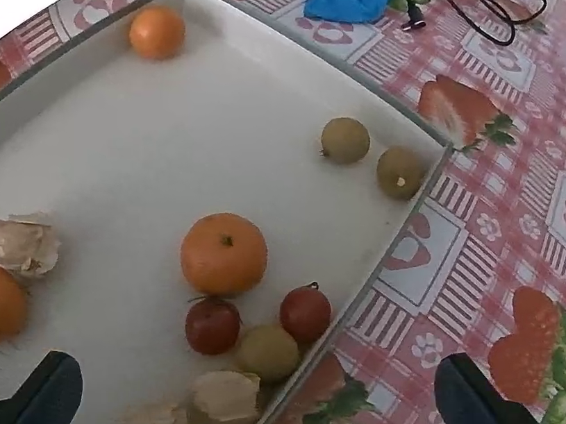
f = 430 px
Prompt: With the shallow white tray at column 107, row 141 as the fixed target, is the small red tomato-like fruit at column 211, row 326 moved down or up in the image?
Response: Up

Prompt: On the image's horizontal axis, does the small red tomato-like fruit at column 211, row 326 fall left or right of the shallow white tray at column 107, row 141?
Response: Right

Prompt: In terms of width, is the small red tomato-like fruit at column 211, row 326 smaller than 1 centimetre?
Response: Nope

